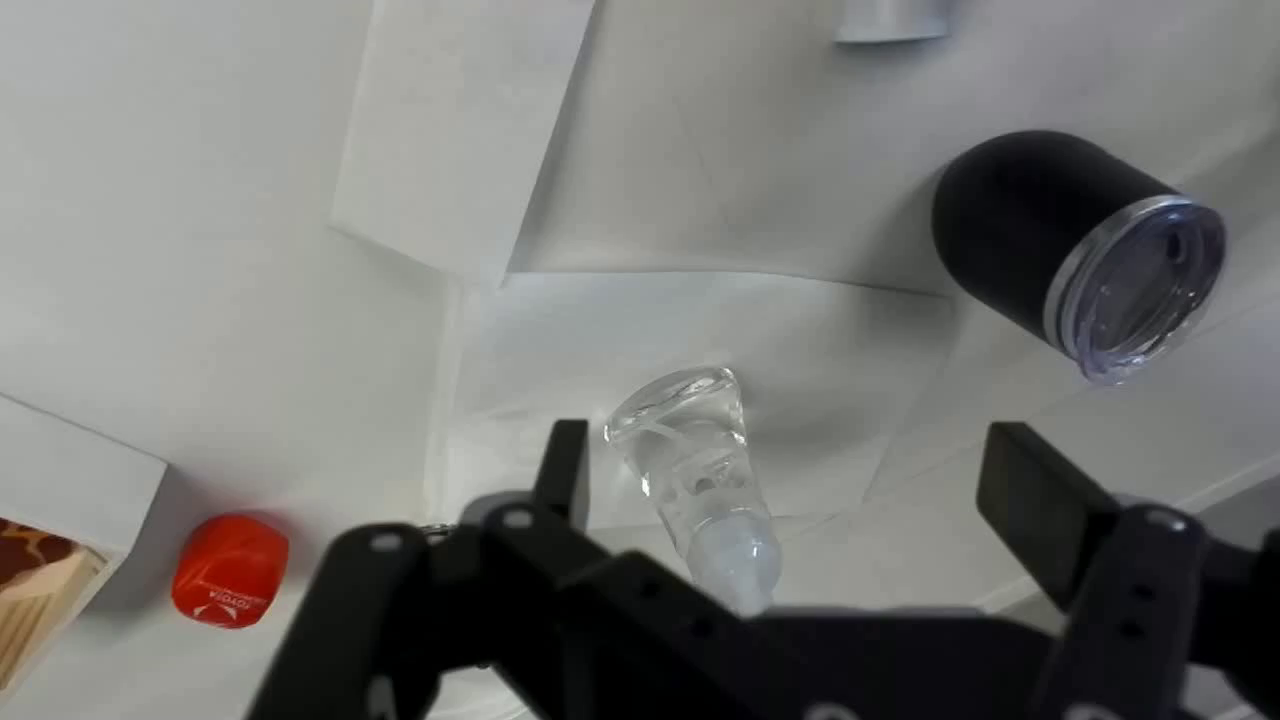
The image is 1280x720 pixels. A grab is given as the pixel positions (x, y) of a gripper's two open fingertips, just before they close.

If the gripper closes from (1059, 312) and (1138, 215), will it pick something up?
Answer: No

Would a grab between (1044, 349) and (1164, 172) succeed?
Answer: Yes

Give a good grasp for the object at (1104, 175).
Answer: [[1028, 344], [1174, 178]]

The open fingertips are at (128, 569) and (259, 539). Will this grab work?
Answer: No

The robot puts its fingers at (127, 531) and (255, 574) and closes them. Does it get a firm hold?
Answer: No

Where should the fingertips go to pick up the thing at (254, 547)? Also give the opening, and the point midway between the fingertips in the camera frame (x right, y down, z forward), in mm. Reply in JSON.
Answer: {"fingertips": [[175, 544], [295, 578]], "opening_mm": 63, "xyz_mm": [-222, 109, 400]}

